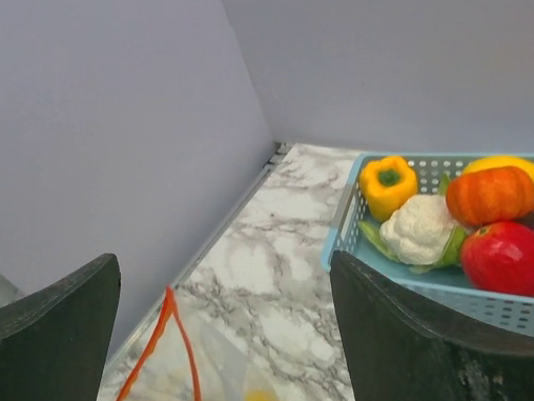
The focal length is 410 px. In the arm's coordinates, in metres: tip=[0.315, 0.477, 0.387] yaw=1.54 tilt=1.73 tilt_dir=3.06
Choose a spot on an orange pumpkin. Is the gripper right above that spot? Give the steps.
Orange pumpkin: pixel (495, 195)
Where the gripper would land: below the picture
Offset right in the picture: about 0.197 m
Offset up in the picture: about 0.215 m
Picture right, in the arm's axes = (cos(yaw), sin(yaw)) = (cos(1.54), sin(1.54)) = (0.031, 1.000)
Picture up, in the arm's axes = (-sin(yaw), cos(yaw)) = (-1.000, 0.031)
Move = offset right * picture right + offset up * picture up = 0.197 * (0.031, 1.000) + 0.215 * (-1.000, 0.031) = (-0.209, 0.204) m
Target = tip + move = (0.315, 0.477) + (-0.209, 0.204) = (0.106, 0.681) m
Distance to move = sqrt((-0.209)^2 + 0.204^2) = 0.292 m
Lined up (within 0.02 m)? 0.292 >= 0.02, so no
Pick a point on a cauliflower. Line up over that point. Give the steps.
Cauliflower: pixel (416, 233)
Where the gripper would land: below the picture
Offset right in the picture: about 0.126 m
Offset up in the picture: about 0.242 m
Picture right, in the arm's axes = (cos(yaw), sin(yaw)) = (cos(1.54), sin(1.54)) = (0.031, 1.000)
Picture up, in the arm's axes = (-sin(yaw), cos(yaw)) = (-1.000, 0.031)
Move = offset right * picture right + offset up * picture up = 0.126 * (0.031, 1.000) + 0.242 * (-1.000, 0.031) = (-0.238, 0.134) m
Target = tip + move = (0.315, 0.477) + (-0.238, 0.134) = (0.077, 0.611) m
Distance to move = sqrt((-0.238)^2 + 0.134^2) = 0.273 m
Already lined up (within 0.02 m)? 0.273 >= 0.02, so no
